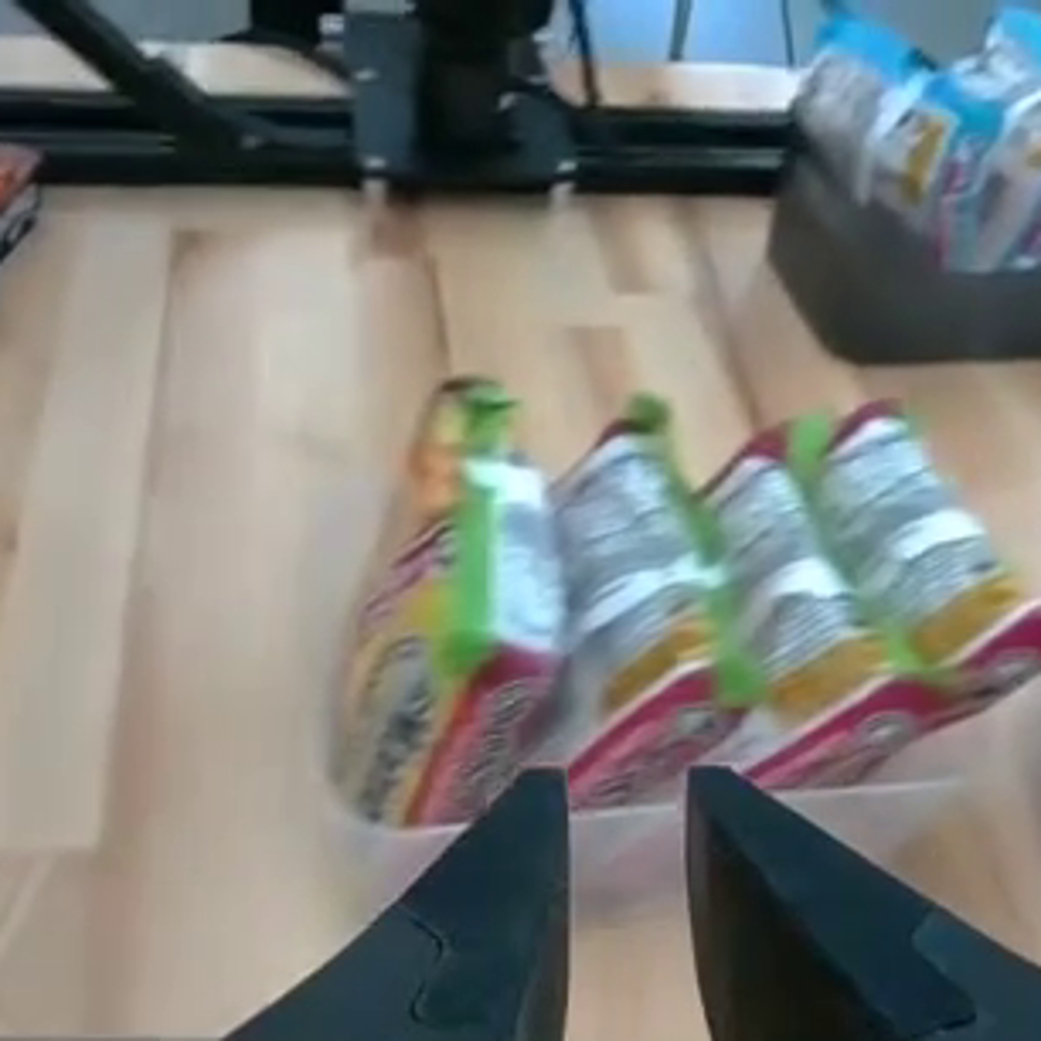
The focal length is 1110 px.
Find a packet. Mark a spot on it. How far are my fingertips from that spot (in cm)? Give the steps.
Where the fingertips would meet: pixel (645, 813), depth ≈ 10.9 cm
Packet: pixel (460, 610), depth ≈ 26.7 cm
Ahead = object depth − fingertip depth = 26.7 − 10.9 = 15.8 cm
Right of the fingertips ≈ -2.9 cm
Down from the fingertips ≈ -2.2 cm
Straight-line distance = √(ahead² + right² + down²) = √(15.8² + (-2.9)² + (-2.2)²) = 16.2 cm
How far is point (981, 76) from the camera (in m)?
0.525
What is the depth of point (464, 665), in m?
0.264
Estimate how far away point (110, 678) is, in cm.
39.5
